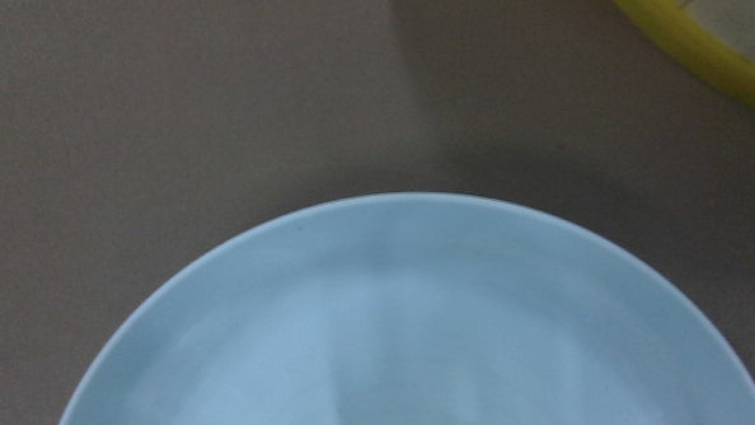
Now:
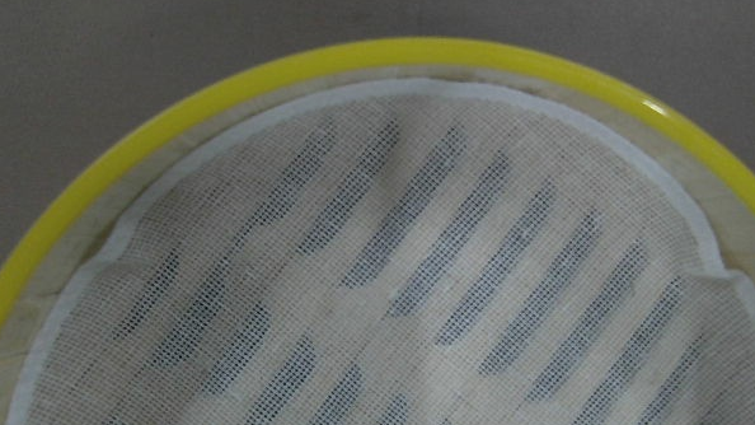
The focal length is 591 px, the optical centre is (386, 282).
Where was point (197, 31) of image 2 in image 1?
out of view
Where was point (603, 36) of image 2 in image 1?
out of view
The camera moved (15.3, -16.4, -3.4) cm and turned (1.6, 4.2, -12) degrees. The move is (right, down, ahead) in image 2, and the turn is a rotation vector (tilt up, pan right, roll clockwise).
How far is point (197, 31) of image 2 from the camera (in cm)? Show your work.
In image 1: out of view, so can't triangulate
Depth ≈ 18.5 cm
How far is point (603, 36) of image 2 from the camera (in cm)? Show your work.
In image 1: out of view, so can't triangulate
Depth ≈ 19.3 cm
